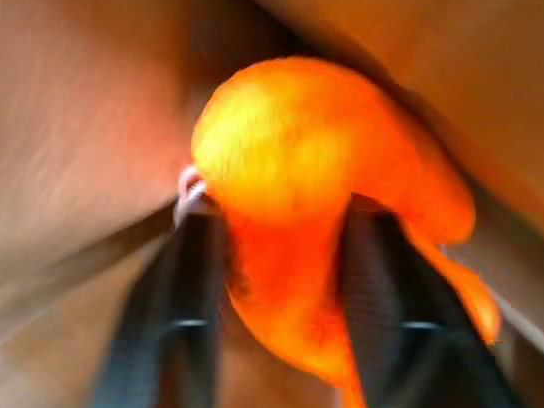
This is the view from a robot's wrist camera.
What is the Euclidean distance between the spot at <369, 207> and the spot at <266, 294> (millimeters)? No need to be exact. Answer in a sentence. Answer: The distance separating the spot at <369, 207> and the spot at <266, 294> is roughly 30 millimeters.
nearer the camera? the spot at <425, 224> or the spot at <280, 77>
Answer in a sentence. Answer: Depth-wise, of the spot at <425, 224> and the spot at <280, 77>, the nearer is the spot at <280, 77>.
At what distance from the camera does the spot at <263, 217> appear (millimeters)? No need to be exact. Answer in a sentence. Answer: Seen from the camera, the spot at <263, 217> lies at a depth of 82 millimeters.
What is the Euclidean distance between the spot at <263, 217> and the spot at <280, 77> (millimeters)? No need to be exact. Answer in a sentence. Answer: Taking depth into account, the spot at <263, 217> and the spot at <280, 77> are 31 millimeters apart.
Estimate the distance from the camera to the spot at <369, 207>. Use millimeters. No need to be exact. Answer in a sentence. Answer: The camera is separated from the spot at <369, 207> by 87 millimeters.
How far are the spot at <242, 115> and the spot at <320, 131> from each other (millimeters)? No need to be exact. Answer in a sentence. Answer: From the spot at <242, 115> to the spot at <320, 131> it is 17 millimeters.
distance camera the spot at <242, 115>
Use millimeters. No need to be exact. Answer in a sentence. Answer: The depth of the spot at <242, 115> is 84 millimeters.
